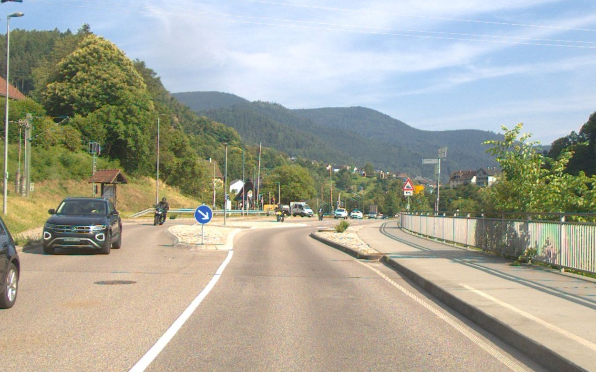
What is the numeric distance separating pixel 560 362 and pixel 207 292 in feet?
23.7

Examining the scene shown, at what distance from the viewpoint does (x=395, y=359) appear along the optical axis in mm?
7649

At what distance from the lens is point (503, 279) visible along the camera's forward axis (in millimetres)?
14246

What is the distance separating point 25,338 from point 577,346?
5814 millimetres

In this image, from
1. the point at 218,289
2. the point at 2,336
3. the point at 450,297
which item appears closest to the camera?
the point at 2,336

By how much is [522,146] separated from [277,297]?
9737 millimetres

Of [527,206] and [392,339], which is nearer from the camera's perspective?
[392,339]

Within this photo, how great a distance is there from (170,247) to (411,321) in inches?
637

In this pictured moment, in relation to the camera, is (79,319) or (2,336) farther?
(79,319)

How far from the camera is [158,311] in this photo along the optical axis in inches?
423

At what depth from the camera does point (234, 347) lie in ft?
26.7

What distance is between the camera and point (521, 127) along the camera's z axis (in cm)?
1935

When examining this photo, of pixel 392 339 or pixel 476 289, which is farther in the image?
pixel 476 289

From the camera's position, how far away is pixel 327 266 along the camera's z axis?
63.3 feet

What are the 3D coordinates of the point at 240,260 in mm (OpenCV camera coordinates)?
(-1544, 1899, 20574)

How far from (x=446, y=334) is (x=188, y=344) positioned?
10.0 ft

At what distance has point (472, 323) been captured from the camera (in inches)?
401

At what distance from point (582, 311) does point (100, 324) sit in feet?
20.0

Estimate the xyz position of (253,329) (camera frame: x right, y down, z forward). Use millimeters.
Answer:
(-541, 1670, 9363)

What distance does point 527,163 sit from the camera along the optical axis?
20.7 m

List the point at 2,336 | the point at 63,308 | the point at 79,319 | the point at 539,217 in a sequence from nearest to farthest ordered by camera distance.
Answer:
the point at 2,336
the point at 79,319
the point at 63,308
the point at 539,217

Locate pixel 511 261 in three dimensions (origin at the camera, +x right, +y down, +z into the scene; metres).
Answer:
(5.26, 1.77, 18.77)

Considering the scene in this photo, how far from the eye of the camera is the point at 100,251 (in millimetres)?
22685
